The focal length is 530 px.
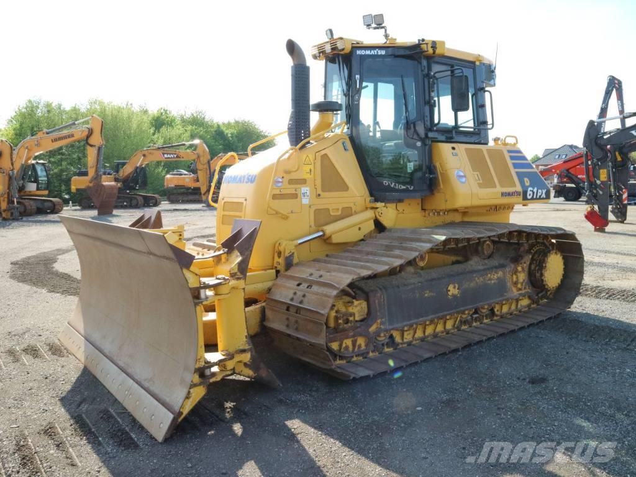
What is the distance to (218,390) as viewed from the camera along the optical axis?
4359 millimetres

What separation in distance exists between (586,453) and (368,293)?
211 cm

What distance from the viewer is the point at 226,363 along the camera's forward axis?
3.89 metres

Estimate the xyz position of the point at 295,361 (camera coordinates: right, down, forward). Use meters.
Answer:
(-0.21, 1.17, 5.03)

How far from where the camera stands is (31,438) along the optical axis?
11.8 ft

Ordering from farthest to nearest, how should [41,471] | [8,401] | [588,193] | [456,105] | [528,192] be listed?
[588,193] > [528,192] > [456,105] > [8,401] > [41,471]

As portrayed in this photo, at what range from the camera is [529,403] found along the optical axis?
4043 millimetres

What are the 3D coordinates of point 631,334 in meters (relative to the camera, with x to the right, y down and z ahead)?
(3.36, 1.03, 5.70)

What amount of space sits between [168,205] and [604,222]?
70.9 feet

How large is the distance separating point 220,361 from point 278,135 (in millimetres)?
3026

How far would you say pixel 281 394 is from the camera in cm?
430

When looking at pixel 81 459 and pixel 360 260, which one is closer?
pixel 81 459

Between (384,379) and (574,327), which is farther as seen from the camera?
(574,327)

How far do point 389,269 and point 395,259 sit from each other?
0.26 meters

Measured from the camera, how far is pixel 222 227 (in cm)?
563

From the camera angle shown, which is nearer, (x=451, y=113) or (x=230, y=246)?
(x=230, y=246)

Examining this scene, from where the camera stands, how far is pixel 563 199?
2948 centimetres

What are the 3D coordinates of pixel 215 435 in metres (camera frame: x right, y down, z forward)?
(-0.70, 1.35, 3.63)

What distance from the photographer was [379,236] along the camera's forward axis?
5.34 metres

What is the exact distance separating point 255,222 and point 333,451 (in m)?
1.81

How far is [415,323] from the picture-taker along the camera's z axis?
16.9 ft

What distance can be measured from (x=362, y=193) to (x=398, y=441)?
2.79m

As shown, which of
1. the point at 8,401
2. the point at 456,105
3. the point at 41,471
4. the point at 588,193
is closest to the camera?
the point at 41,471
